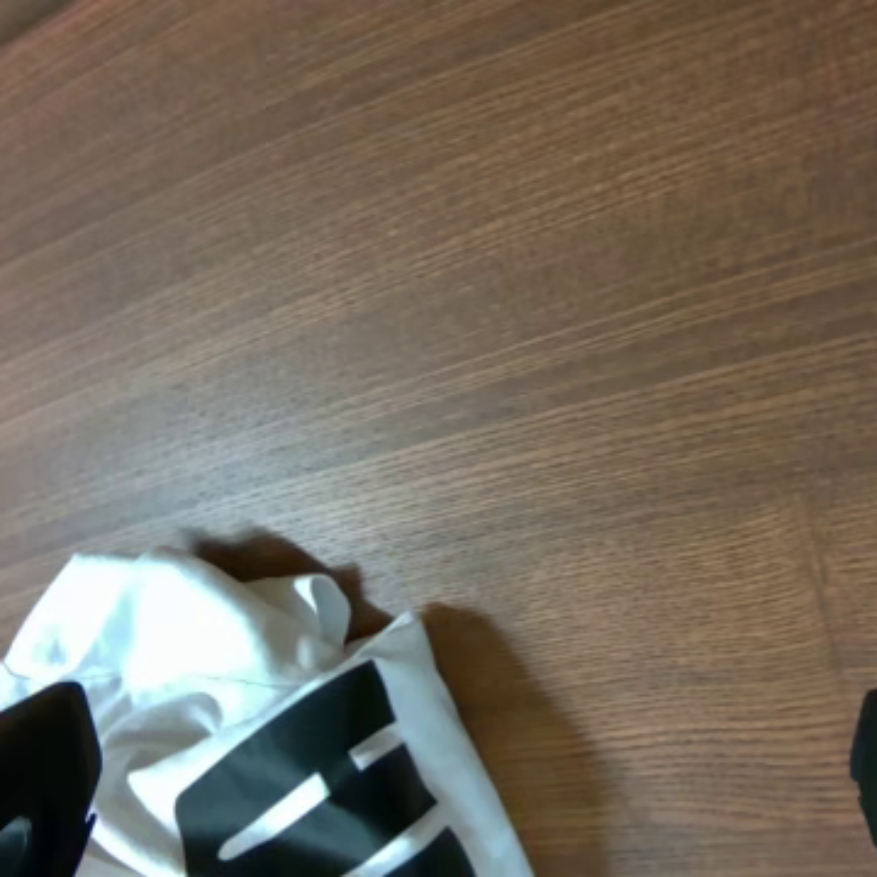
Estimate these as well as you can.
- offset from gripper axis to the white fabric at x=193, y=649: 112 mm left, 122 mm down
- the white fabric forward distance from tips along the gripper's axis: 160 mm
